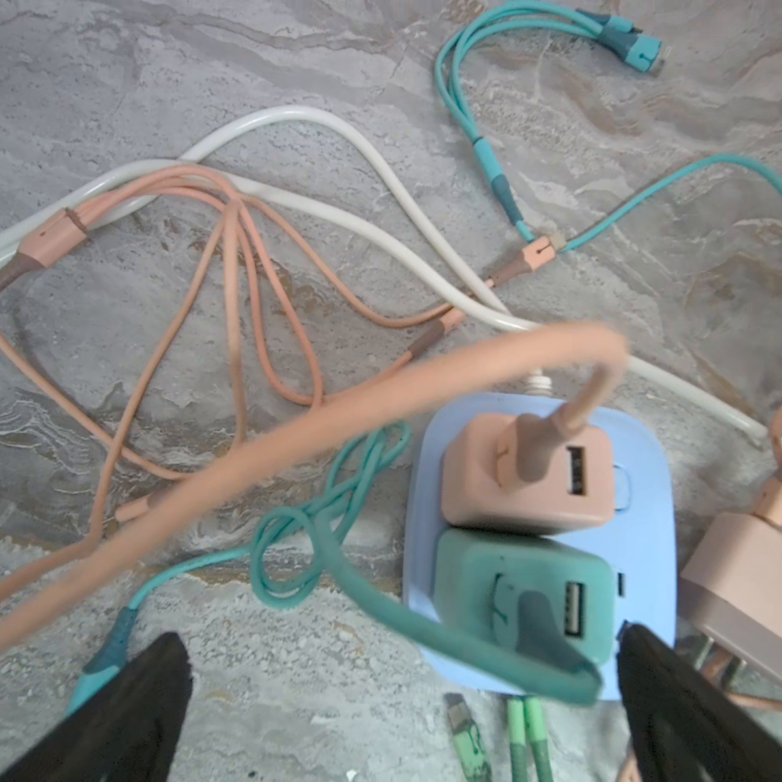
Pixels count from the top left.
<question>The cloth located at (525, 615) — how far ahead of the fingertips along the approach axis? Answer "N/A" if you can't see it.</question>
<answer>N/A</answer>
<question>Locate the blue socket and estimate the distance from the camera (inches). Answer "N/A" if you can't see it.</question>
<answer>(649, 487), 6.5 inches</answer>
